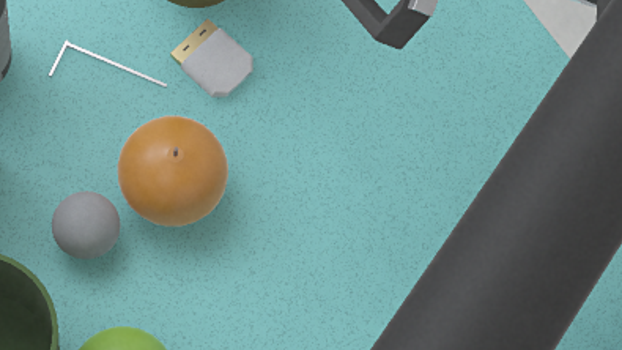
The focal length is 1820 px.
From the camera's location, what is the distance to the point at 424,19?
3.044 feet

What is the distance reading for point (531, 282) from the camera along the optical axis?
25.49 inches

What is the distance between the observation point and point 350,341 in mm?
1081

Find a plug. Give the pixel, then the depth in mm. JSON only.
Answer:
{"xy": [213, 60], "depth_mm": 1117}

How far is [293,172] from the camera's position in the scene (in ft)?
3.643

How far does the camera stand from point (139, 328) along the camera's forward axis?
1.029m
